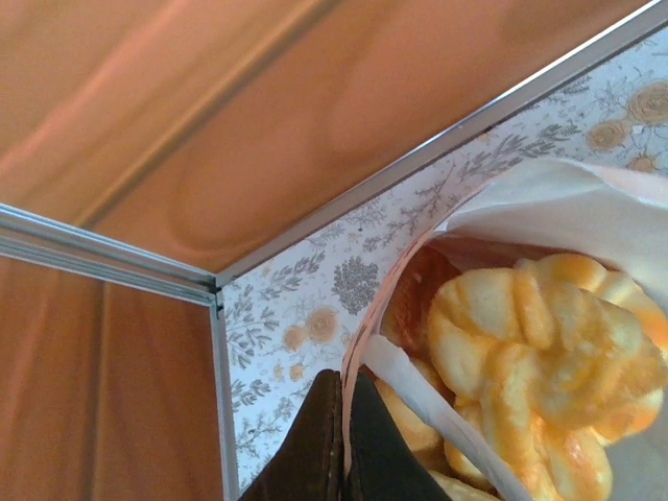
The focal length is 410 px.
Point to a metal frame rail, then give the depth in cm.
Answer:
(105,252), 49.3 cm

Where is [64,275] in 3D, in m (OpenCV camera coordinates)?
(-0.314, 0.030, 0.468)

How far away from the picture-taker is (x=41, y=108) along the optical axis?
33.3 cm

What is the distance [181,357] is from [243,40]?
15.91 inches

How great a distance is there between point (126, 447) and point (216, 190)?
296 mm

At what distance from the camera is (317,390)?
3.15 inches

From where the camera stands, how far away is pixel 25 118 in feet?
1.108

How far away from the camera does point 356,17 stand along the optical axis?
327mm

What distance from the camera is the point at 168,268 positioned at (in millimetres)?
559

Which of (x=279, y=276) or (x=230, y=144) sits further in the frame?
(x=279, y=276)

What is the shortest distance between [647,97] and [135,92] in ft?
1.375

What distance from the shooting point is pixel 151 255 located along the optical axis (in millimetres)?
537

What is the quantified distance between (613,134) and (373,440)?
1.210 feet

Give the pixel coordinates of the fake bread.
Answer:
[532, 356]

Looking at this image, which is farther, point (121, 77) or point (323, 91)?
point (323, 91)

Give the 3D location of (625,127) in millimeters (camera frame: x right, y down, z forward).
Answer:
(235, -98, 325)

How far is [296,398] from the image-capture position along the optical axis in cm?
43.3

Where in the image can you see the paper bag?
[564,204]

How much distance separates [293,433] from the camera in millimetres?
65
